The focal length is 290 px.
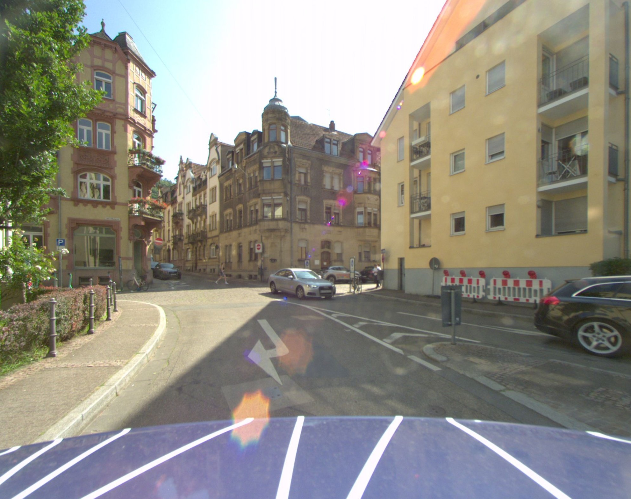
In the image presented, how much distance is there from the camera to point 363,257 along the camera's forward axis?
99.6 ft

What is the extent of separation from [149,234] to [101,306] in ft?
54.0

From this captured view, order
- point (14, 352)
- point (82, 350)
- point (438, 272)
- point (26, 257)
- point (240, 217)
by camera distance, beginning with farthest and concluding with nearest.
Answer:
point (240, 217), point (438, 272), point (26, 257), point (82, 350), point (14, 352)

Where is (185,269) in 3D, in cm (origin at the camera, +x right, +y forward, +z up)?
(-2012, 4362, -318)

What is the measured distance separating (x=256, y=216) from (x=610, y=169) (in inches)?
922

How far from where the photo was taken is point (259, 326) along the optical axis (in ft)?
26.4

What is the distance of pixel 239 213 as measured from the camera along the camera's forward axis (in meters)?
30.4

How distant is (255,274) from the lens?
27033 millimetres

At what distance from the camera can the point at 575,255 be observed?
974 cm

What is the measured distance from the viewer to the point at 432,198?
47.9 feet

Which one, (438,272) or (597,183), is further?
(438,272)

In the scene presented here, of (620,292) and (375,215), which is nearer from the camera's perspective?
(620,292)

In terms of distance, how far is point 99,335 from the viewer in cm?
620

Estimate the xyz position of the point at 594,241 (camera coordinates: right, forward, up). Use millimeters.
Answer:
(8514, 9401, 202)

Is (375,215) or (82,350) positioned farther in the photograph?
(375,215)

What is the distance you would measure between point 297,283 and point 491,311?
7887 millimetres

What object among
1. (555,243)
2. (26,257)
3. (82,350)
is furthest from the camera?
(555,243)

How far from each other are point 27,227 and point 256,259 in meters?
21.5

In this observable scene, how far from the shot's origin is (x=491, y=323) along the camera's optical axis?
915cm

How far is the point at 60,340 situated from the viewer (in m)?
4.77

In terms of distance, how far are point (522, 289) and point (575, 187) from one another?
3.62 meters

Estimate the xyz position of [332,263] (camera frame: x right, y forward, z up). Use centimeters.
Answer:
(155, 2830, -141)

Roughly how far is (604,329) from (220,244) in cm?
3315
